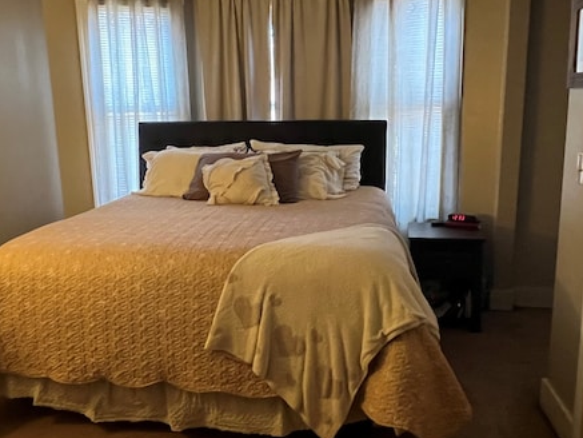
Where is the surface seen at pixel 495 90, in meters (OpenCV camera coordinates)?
(1.35, -0.85, 3.25)

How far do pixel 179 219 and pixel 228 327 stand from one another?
0.83 m

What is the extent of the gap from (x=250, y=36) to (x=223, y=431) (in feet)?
9.44

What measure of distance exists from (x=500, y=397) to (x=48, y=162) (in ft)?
11.0

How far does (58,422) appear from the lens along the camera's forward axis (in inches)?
86.7

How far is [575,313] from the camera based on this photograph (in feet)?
6.50

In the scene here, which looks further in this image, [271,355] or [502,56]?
[502,56]

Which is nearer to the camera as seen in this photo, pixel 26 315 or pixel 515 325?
pixel 26 315

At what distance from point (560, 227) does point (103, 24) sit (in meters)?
3.39

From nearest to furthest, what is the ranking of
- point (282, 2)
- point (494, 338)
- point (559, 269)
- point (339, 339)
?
point (339, 339)
point (559, 269)
point (494, 338)
point (282, 2)

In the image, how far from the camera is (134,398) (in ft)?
6.94

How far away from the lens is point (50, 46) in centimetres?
362

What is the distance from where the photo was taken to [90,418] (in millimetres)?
2162

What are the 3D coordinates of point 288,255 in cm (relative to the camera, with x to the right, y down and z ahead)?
(-1, 14, 192)

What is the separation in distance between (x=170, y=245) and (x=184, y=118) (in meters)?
2.14

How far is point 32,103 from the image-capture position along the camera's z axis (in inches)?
135

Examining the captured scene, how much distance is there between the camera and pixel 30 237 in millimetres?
2239

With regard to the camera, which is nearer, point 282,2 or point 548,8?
point 548,8

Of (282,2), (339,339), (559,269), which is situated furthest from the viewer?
(282,2)

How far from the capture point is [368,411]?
1.81 m

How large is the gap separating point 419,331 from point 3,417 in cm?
191

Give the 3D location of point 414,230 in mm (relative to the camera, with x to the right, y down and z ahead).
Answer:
(799, 71, 3232)

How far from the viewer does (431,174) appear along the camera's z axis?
11.6ft
